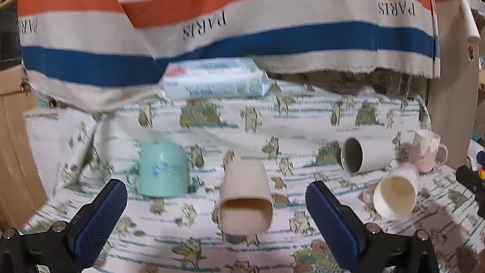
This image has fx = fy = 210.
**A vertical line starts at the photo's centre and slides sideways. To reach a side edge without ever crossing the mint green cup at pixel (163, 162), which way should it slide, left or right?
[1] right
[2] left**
1

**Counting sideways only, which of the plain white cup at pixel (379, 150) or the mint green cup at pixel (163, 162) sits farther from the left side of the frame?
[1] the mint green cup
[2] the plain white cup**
2

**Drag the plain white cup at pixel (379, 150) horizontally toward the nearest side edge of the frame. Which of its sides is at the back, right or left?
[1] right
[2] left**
2

